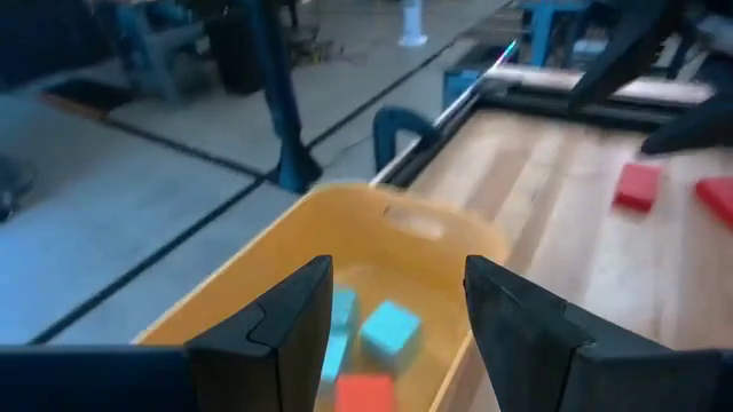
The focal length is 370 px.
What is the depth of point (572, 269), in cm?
29.3
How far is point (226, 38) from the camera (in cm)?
286.2
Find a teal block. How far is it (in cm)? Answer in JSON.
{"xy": [335, 359], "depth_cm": 21.7}
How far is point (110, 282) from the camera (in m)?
1.512
